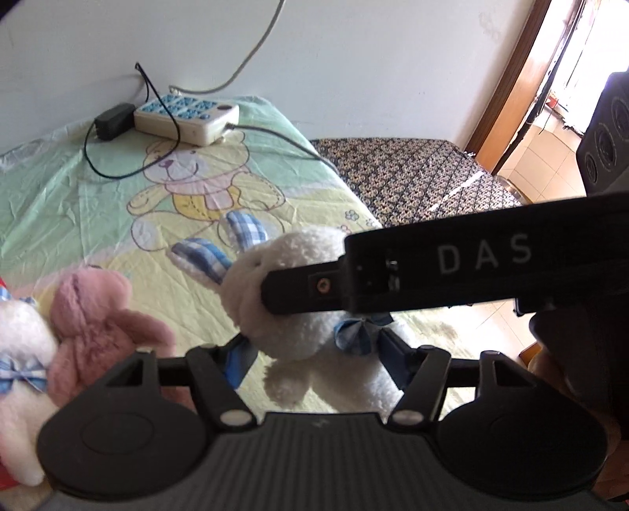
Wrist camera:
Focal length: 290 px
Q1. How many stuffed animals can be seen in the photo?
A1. Three stuffed animals can be seen.

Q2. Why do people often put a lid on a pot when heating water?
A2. A lid traps heat, so the water boils faster.

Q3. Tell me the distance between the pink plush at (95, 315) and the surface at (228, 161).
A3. about 25.6 centimetres

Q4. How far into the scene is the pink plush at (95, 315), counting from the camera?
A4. about 14.0 centimetres

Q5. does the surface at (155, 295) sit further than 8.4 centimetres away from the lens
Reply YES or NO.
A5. YES

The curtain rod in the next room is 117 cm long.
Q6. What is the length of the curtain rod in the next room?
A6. 117 cm

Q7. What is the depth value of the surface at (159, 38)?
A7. about 31.5 centimetres

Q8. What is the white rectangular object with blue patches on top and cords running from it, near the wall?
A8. It is a power strip.

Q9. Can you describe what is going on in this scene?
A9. A black gripper is reaching around a white plush bunny with blue checked ears on a pastel cartoon-print cloth. Other plush toys sit to the left, and a power strip with a black adapter is near the wall. A tiled floor and a bright doorway or window are on the right.

